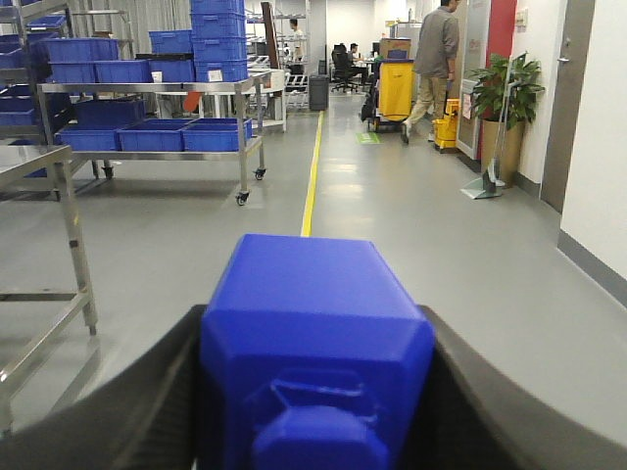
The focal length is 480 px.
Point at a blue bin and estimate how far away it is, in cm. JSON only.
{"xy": [316, 342], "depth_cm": 8.7}
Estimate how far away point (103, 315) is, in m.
2.125
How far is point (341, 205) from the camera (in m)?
3.537
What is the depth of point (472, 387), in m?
0.082
